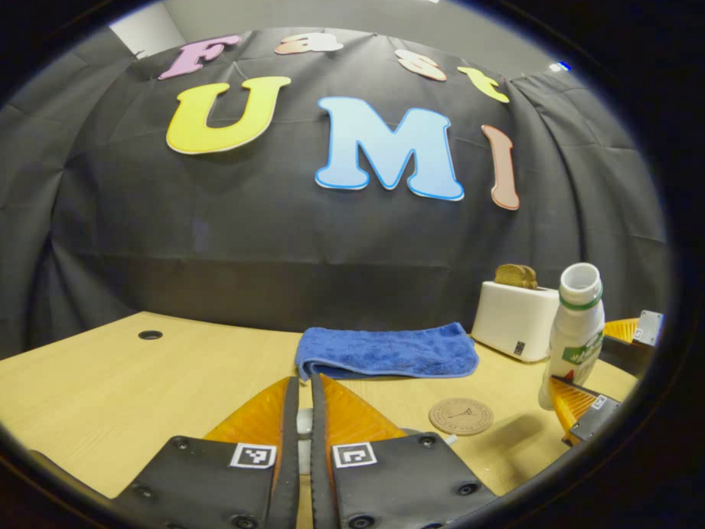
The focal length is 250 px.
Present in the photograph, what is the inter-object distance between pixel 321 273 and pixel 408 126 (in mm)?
564

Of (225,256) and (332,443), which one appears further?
(225,256)

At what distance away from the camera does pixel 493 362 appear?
445 millimetres

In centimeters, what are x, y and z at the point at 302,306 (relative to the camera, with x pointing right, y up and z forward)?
(-12.4, -12.1, 60.7)

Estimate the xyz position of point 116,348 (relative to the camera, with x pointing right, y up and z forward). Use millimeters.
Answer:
(-454, -192, 291)

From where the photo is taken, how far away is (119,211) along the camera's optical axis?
471mm

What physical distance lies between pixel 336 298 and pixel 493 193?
23.82 inches

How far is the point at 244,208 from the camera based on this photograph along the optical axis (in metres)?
0.578

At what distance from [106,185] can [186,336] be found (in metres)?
0.615

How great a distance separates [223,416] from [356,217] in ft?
1.807

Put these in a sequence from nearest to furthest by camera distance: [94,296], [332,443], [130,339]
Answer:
[332,443] < [130,339] < [94,296]

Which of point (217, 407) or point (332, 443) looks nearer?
point (332, 443)

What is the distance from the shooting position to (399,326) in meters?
0.645

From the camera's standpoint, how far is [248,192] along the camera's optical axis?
0.579 metres

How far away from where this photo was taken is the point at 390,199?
623 millimetres

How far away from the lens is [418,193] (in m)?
0.628

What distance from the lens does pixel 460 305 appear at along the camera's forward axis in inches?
25.80

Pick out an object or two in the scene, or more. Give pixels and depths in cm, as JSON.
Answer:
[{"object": "tabletop", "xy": [117, 388], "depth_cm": 18.3}, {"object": "white toaster", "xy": [514, 318], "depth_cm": 46.9}, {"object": "folded blue towel", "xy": [389, 351], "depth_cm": 45.6}, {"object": "round cork coaster", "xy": [461, 415], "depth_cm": 25.8}]
